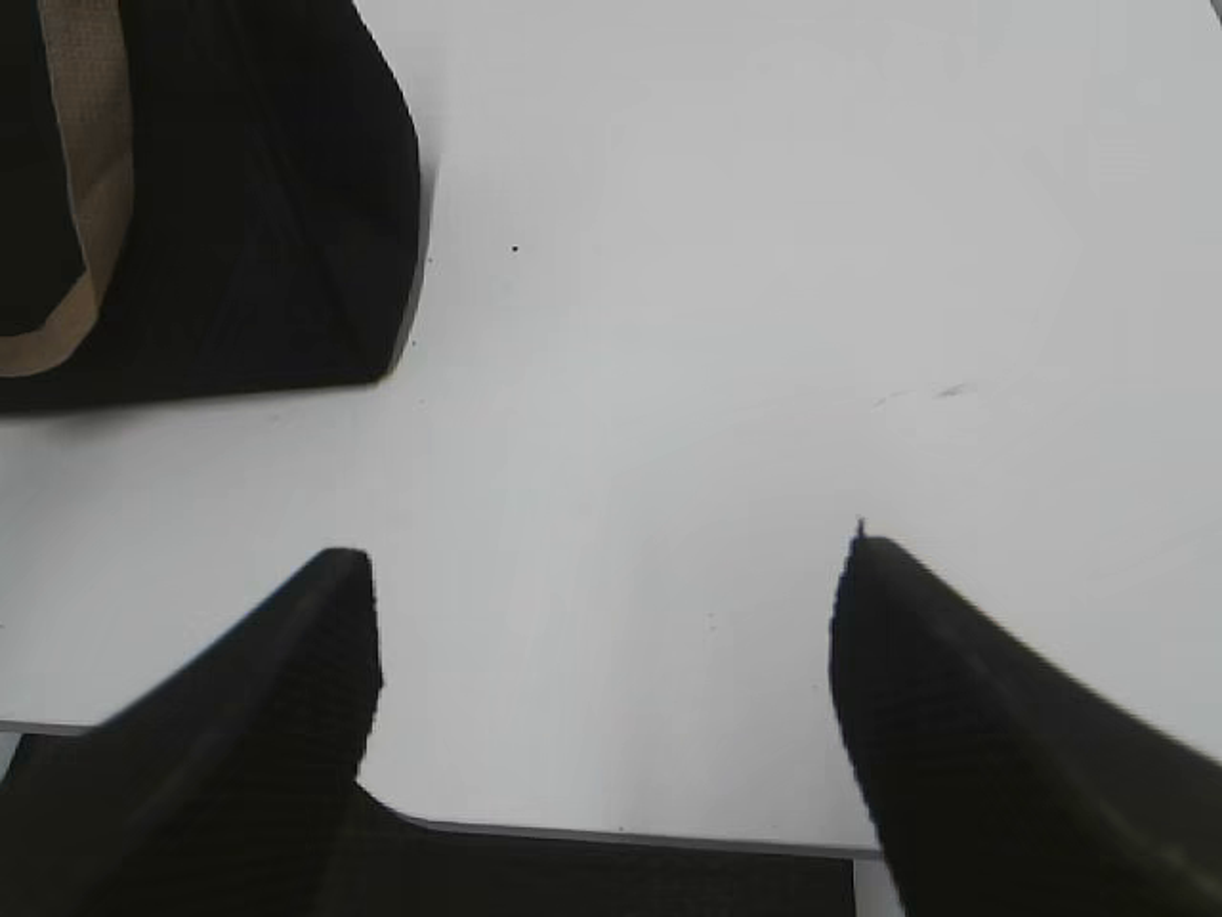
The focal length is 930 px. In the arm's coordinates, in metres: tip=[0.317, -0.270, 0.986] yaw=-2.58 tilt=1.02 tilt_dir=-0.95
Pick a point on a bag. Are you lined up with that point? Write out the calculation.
Bag: pixel (210, 161)
Going straight down, the gripper lands at: (666, 890)
Gap right in the image: about -0.154 m
Gap up in the image: about 0.235 m
Image right, in the arm's axes = (cos(yaw), sin(yaw)) = (cos(-2.58), sin(-2.58)) = (-0.846, -0.533)
Image up, in the arm's axes = (-sin(yaw), cos(yaw)) = (0.533, -0.846)
Move = gap right * image right + gap up * image up = -0.154 * (-0.846, -0.533) + 0.235 * (0.533, -0.846) = (0.256, -0.117) m
New position = tip + move = (0.317, -0.270) + (0.256, -0.117) = (0.573, -0.387) m
Length of the move = sqrt(0.256^2 + (-0.117)^2) = 0.281 m
Lined up (within 0.02 m)? 0.281 >= 0.02, so no
